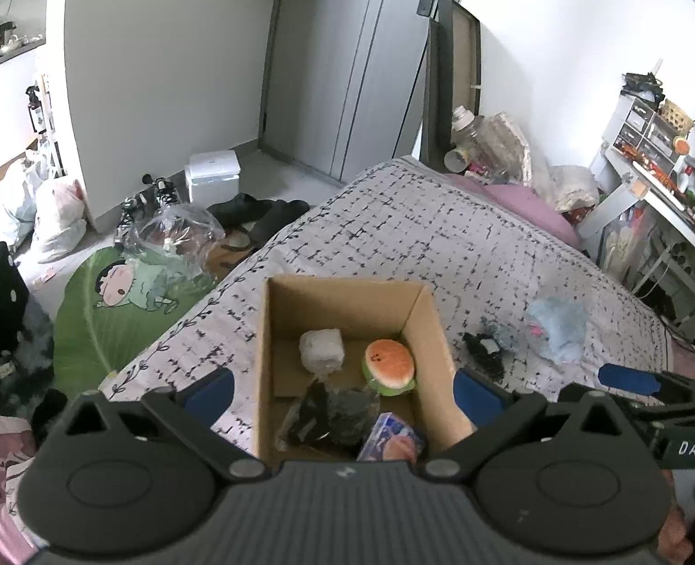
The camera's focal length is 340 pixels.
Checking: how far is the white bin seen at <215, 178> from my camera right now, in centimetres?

About 113.1 cm.

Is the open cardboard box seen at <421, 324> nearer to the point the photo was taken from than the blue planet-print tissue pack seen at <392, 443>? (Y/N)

N.

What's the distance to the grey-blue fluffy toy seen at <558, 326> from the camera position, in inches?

About 14.4 in.

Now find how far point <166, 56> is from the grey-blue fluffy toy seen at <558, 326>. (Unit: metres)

About 1.340 m.

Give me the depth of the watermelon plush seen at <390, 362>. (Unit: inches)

About 12.4 in.

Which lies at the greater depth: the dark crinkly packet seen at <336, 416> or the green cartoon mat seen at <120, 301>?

The green cartoon mat.

